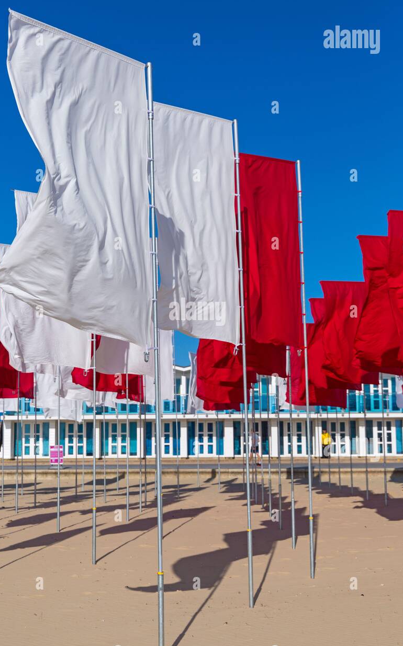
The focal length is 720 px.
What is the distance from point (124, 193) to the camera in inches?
330

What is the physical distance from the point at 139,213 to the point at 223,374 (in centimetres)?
1133

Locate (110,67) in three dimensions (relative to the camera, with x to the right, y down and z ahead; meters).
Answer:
(-1.05, -2.93, 8.29)

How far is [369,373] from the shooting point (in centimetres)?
2246

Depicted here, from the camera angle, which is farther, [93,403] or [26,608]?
[93,403]

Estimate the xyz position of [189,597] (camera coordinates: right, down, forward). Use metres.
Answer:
(-0.18, 4.25, 11.06)

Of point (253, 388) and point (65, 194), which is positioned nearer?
point (65, 194)

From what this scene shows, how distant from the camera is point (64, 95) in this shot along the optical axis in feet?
25.8

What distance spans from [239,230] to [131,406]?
146 feet

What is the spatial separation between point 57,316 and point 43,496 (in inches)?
901

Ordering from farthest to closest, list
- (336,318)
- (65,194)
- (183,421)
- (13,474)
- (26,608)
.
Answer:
(183,421), (13,474), (336,318), (26,608), (65,194)

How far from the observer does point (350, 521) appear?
19.2 m

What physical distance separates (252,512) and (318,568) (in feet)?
31.3

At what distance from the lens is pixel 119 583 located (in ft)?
40.8

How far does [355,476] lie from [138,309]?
29.0m

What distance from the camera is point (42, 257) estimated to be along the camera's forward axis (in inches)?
299

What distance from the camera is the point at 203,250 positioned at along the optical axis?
9.85m

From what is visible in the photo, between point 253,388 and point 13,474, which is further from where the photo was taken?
point 13,474

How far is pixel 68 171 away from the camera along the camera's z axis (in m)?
7.79

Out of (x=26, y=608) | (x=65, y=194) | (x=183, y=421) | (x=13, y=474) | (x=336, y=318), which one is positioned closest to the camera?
(x=65, y=194)

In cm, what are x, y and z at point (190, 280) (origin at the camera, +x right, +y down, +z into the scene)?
(-15, -58, 968)

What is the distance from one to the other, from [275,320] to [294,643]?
5.14 metres

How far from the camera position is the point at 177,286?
947 cm
